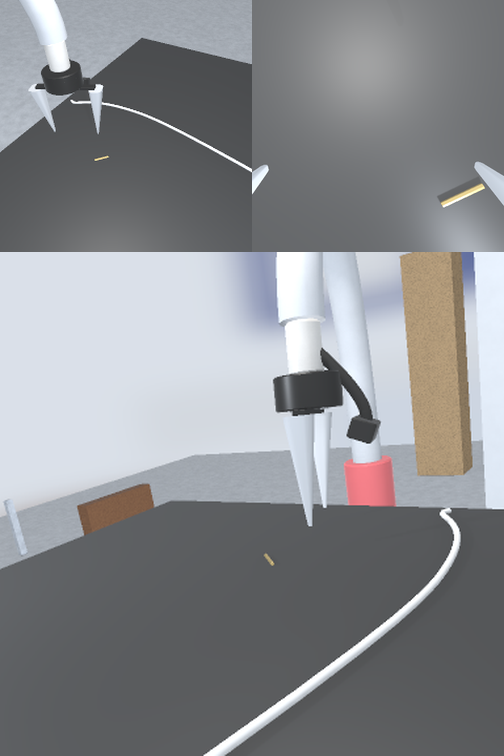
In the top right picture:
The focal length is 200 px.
- Is point (382, 170) nearer to the point the photo was taken from than point (268, 111)?
- Nope
- How far away does point (280, 27) sit from the point where this was shot, in millimeters?
- 96 mm
- Compute the norm of the vector from point (401, 75) to point (449, 140). (in millimeters)
- 55 mm
- I want the depth gap: how far behind point (401, 75) is point (449, 140), in millimeters?
- 22 mm
- So is point (341, 218) further from the camera than 120 mm, would you say?
- Yep
- distance camera point (384, 197)
(in millimeters)
- 149 mm
